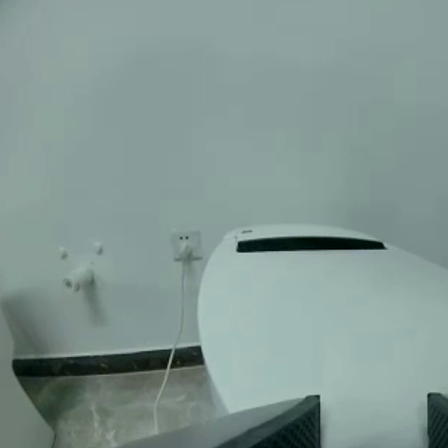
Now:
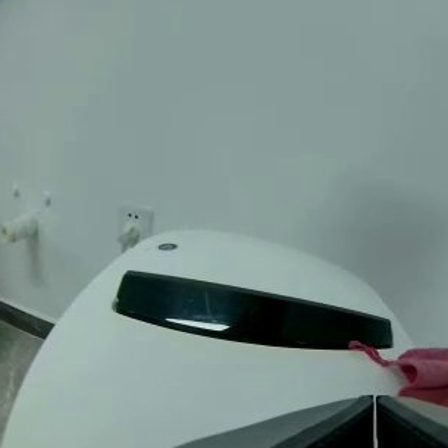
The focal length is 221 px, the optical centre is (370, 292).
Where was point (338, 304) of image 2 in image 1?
[350, 237]
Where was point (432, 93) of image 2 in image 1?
[367, 93]
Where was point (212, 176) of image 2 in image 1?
[237, 194]
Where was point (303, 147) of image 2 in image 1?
[293, 158]
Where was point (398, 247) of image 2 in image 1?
[377, 207]
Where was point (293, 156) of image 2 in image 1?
[288, 166]
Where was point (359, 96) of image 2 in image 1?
[318, 112]
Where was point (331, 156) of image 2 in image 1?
[313, 158]
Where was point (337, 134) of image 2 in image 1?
[312, 143]
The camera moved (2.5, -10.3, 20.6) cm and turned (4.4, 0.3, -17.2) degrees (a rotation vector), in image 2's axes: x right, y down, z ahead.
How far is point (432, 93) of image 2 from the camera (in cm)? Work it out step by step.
Same point in image 1: (367, 93)
Lens distortion: too large to triangulate
Depth ≈ 38.5 cm
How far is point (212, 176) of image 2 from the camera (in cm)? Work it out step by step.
Same point in image 1: (237, 194)
Lens distortion: too large to triangulate
Depth ≈ 34.1 cm
